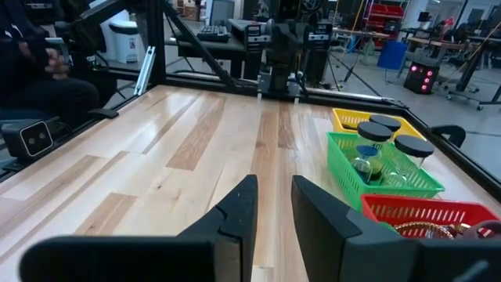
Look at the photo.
how far do I still have to push forward to be even with the brown strip at 99,224
Answer in centimeters. No need to be exact. Write numbers in words. -> Fourteen centimetres.
How much farther forward along the gripper's pointing direction is the green tray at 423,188 than the fingertips? Answer in centimeters. No need to be exact. Write numbers in words. -> Eighteen centimetres.
How far must the end effector travel sideways and vertically to aim directly at the brown strip at 99,224? Answer in centimeters. No need to be exact. Write numbers in words. -> Left eighteen centimetres; down thirteen centimetres.
Relative to the gripper, how far over to the left or right is the green tray? Answer in centimeters. No need to be exact. Write numbers in words. -> Right twenty-one centimetres.
Looking at the wrist feed, should the fingers be moved up or down to point at the green tray? -> Down.
